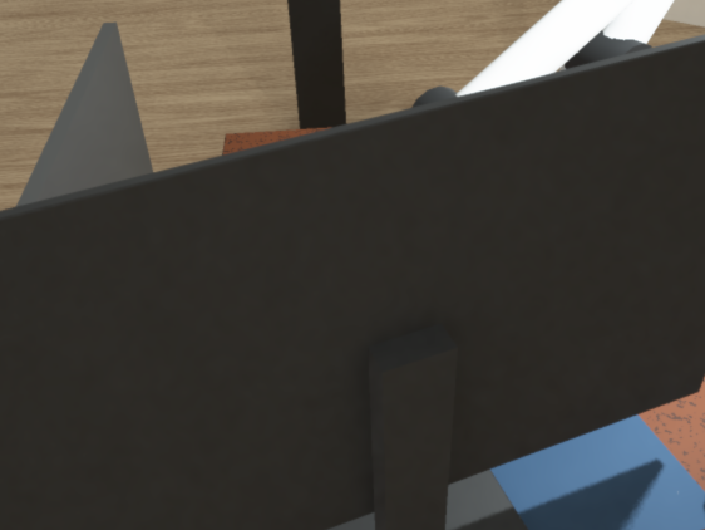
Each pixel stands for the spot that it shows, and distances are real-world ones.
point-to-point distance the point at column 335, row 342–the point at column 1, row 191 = 222 cm.
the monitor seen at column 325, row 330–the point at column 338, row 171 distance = 12 cm.
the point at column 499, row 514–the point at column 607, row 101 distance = 42 cm.
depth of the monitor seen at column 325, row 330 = 51 cm.
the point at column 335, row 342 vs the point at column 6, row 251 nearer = The point at column 6, row 251.
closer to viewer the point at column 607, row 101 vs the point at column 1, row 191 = The point at column 607, row 101.
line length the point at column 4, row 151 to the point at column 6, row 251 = 247 cm.
